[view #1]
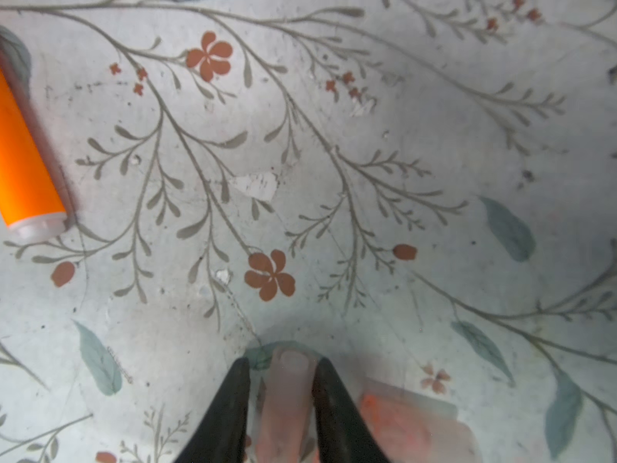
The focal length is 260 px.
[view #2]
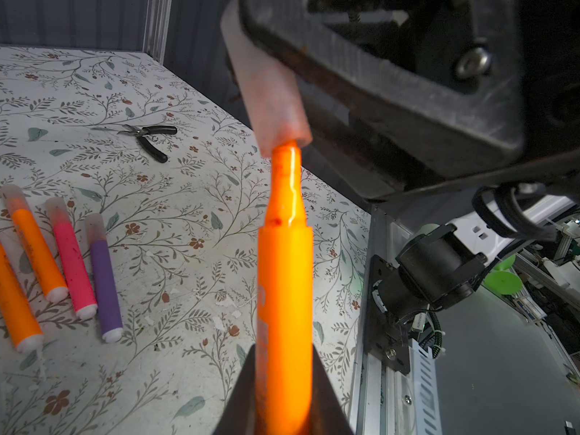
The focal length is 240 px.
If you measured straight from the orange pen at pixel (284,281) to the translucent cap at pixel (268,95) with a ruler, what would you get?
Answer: The distance is about 44 millimeters.
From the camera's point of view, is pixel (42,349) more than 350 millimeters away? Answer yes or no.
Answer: no
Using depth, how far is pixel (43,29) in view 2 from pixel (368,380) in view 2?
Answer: I'd say 792 millimeters.
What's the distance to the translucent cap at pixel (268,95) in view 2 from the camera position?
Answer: About 62 millimeters from the camera.
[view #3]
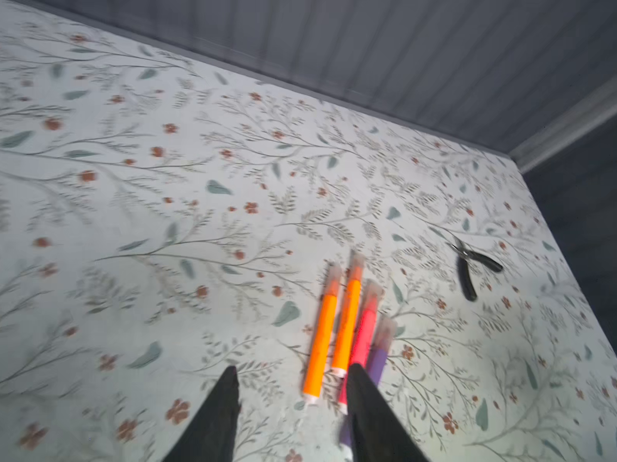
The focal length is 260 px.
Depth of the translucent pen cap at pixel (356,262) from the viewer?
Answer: Its depth is about 326 millimeters.
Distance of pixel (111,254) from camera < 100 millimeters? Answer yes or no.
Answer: no
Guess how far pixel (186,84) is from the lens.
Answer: The camera is 361 millimeters from pixel (186,84).
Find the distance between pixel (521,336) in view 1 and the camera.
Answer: Around 100 millimeters.
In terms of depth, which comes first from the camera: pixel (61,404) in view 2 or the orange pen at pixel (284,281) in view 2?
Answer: It's the orange pen at pixel (284,281) in view 2.
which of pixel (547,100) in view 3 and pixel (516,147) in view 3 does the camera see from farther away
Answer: Looks like pixel (516,147) in view 3.
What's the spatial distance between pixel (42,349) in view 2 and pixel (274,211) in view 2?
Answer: Just about 245 millimeters.
